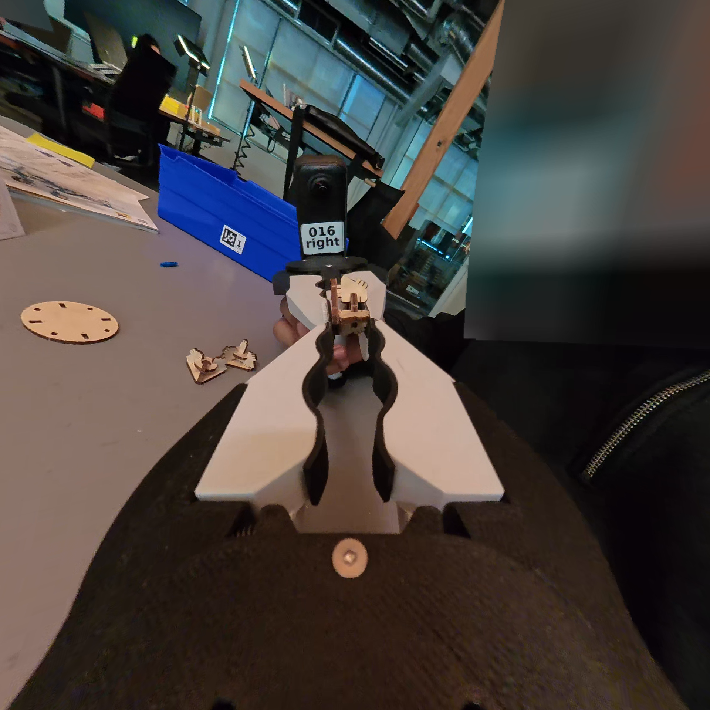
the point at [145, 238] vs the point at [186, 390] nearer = The point at [186, 390].
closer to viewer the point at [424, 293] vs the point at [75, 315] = The point at [75, 315].
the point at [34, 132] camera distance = 526 millimetres.
